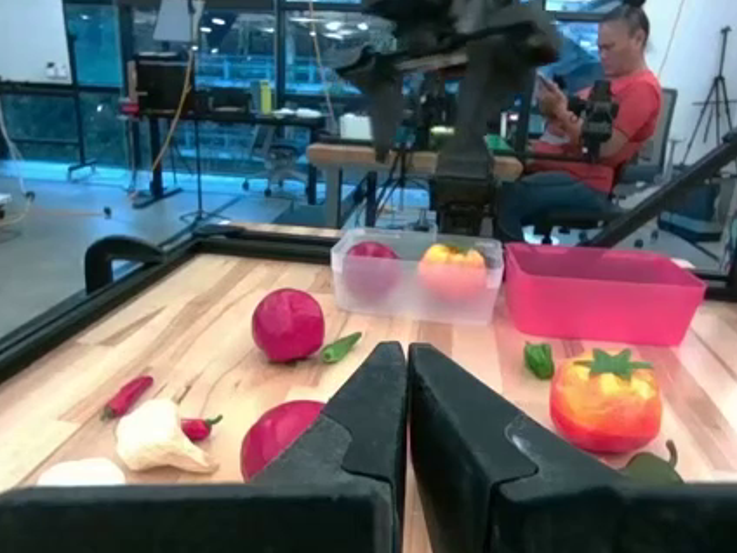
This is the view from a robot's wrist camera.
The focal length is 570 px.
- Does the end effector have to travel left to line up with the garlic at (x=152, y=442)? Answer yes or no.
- Yes
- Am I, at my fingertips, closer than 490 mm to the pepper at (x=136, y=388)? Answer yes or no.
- Yes
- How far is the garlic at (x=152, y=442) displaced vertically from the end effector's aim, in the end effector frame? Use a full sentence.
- Relative to where the jaws point in the wrist view, the garlic at (x=152, y=442) is 164 mm down.
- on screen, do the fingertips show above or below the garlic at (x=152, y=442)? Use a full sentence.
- The fingertips appear above the garlic at (x=152, y=442) in the picture.
